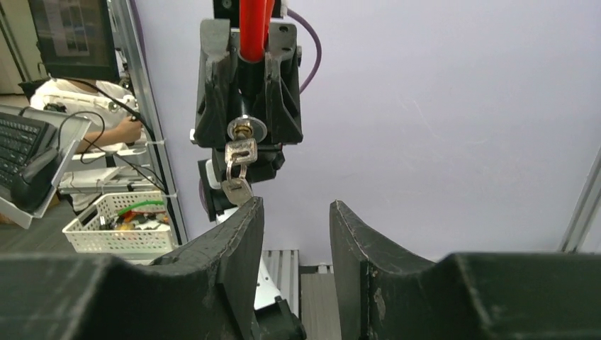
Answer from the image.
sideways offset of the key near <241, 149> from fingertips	Left: 33 mm.
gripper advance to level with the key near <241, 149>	44 mm.
